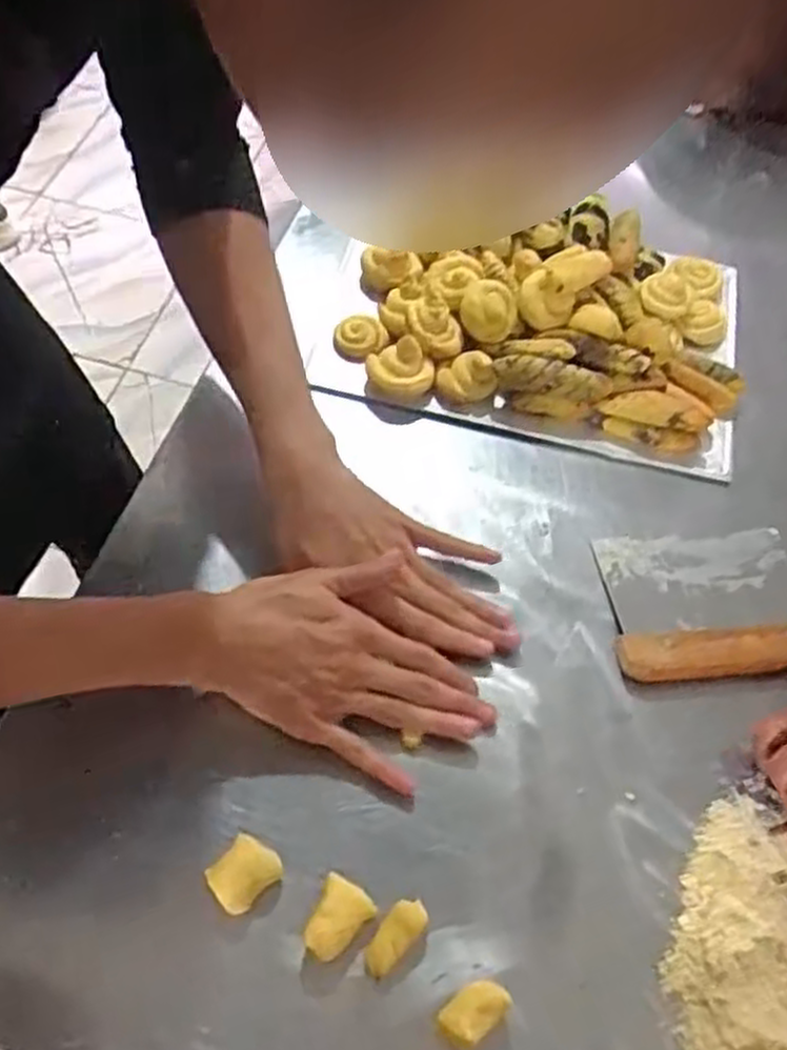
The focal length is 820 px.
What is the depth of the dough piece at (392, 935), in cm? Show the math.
Edge pixels: (423, 904), (365, 970)
Actual size ≈ 4.8 cm
Size in pixels = √((423 − 365)² + (970 − 904)²) = 88 px
Depth = focal length × actual size ÷ size in pixels = 820 × 4.8 ÷ 88 = 44.7 cm
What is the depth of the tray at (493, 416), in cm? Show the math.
Edge pixels: (316, 308), (735, 362)
Actual size ≈ 35.3 cm
Size in pixels = √((735 − 316)² + (362 − 308)²) = 422 px
Depth = focal length × actual size ÷ size in pixels = 820 × 35.3 ÷ 422 = 68.6 cm
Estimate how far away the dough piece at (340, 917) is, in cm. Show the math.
Edge pixels: (358, 886), (311, 956)
Actual size ≈ 4.7 cm
Size in pixels = √((358 − 311)² + (956 − 886)²) = 84 px
Depth = focal length × actual size ÷ size in pixels = 820 × 4.7 ÷ 84 = 45.9 cm
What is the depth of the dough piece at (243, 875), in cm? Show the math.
Edge pixels: (217, 903), (273, 850)
Actual size ≈ 4.4 cm
Size in pixels = √((273 − 217)² + (903 − 850)²) = 77 px
Depth = focal length × actual size ÷ size in pixels = 820 × 4.4 ÷ 77 = 46.9 cm
